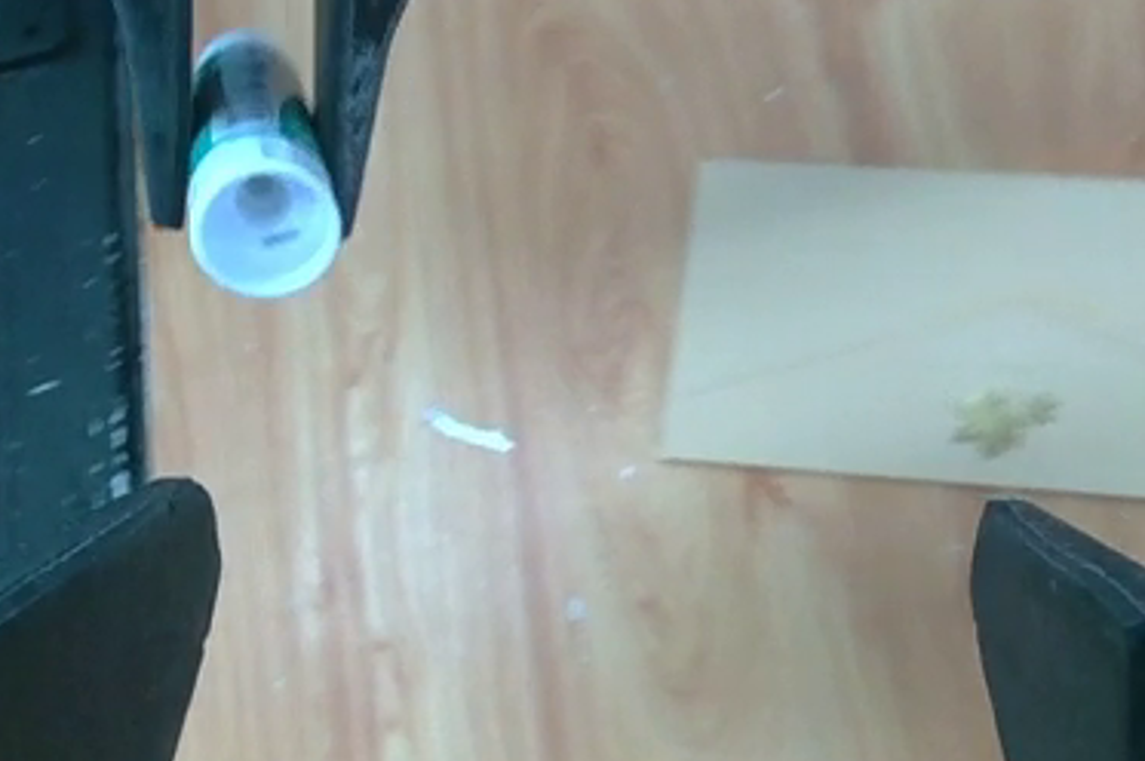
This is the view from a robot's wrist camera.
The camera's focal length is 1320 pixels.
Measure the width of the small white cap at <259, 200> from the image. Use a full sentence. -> To fit around the small white cap at <259, 200>, the fingers should spread 0.8 inches.
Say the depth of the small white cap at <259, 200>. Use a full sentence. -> The distance from the camera to the small white cap at <259, 200> is 6.8 inches.
